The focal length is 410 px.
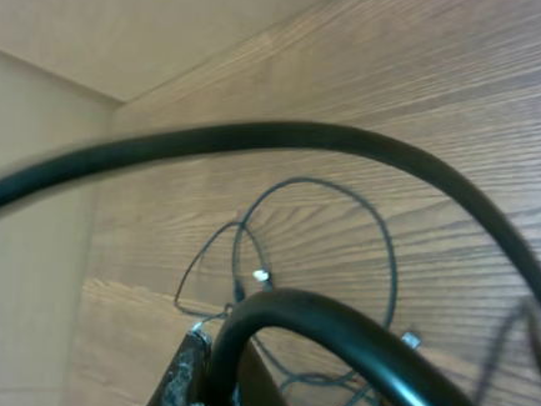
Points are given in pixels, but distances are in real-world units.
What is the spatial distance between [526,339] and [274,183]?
0.284 metres

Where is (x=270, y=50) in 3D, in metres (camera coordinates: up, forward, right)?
(0.203, 0.544, -0.001)

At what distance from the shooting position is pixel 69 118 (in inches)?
32.97

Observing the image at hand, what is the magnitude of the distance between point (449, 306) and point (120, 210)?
620 mm

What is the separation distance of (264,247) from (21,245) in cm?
56.3

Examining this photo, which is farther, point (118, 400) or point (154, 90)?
point (154, 90)

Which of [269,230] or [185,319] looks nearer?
[269,230]

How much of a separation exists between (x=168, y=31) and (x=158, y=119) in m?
0.182

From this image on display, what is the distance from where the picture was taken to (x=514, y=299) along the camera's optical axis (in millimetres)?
299

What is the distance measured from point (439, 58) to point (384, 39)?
0.223 ft

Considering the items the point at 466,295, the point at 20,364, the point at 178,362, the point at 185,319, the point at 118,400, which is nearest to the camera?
the point at 178,362

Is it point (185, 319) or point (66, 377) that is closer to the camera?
point (185, 319)

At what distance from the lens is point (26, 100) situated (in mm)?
779

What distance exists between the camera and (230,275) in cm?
50.5

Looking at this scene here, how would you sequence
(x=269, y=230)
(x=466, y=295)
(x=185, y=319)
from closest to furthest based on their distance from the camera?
1. (x=466, y=295)
2. (x=269, y=230)
3. (x=185, y=319)

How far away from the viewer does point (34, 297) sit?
0.767 meters

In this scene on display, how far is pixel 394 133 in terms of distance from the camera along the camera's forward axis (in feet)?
1.282

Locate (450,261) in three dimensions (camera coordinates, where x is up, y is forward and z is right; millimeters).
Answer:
(-46, 333, 140)

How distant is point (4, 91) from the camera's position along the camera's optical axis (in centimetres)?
75.0

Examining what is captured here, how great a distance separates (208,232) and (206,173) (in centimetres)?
9.2

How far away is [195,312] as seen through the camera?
538 millimetres

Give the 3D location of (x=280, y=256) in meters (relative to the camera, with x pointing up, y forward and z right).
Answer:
(-0.060, 0.456, 0.010)

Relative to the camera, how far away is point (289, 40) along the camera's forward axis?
522 mm
